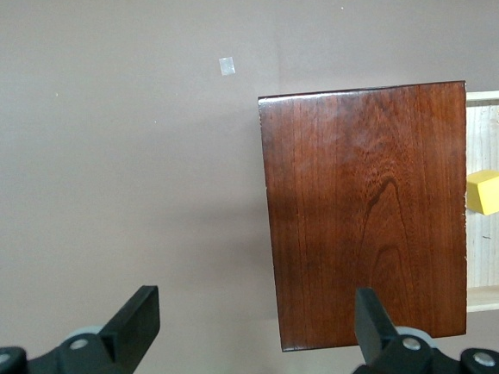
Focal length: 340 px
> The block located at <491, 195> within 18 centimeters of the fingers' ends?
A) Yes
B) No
B) No
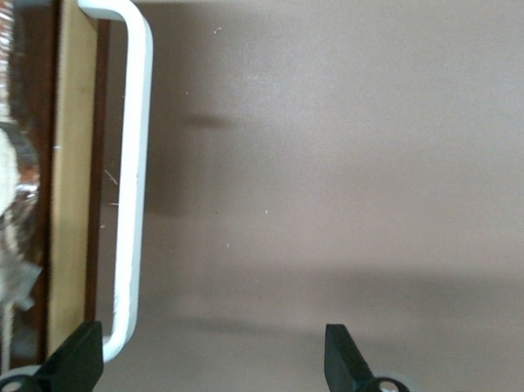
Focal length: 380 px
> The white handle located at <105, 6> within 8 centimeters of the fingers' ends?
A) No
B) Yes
A) No
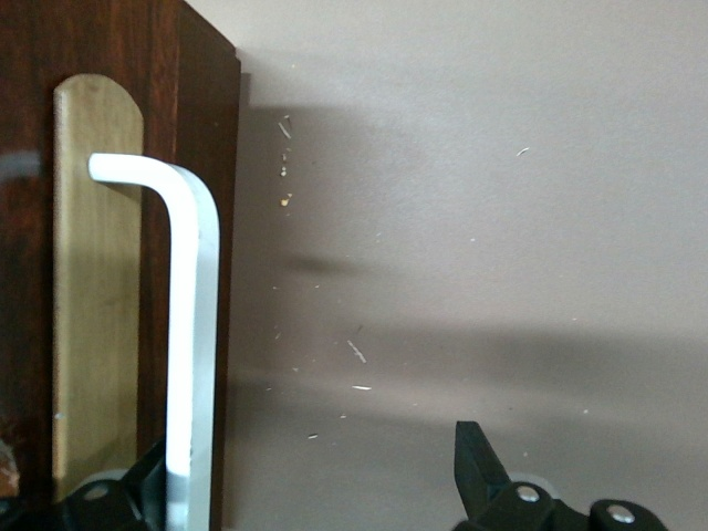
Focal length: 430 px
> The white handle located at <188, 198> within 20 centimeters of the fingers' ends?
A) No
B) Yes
B) Yes
